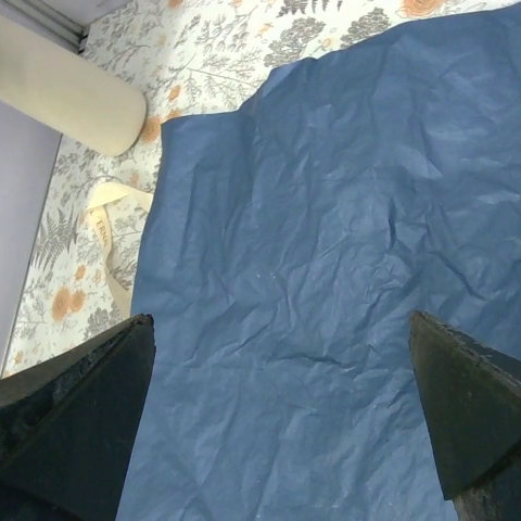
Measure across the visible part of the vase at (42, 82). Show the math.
Real span ~ 8.4 cm
Opposite edges: (26, 114), (61, 48)
Apparent span = sqrt((61 - 26)**2 + (114 - 48)**2) = 75 px
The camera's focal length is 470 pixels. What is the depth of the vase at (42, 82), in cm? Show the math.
Distance from the camera = focal length * real span / apparent span = 470 * 8.4 / 75 = 52.6 cm
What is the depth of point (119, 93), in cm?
57.5
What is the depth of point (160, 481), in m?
0.437
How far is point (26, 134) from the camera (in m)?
0.803
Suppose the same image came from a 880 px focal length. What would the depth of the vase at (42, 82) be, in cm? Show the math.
Distance from the camera = focal length * real span / apparent span = 880 * 8.4 / 75 = 98.6 cm
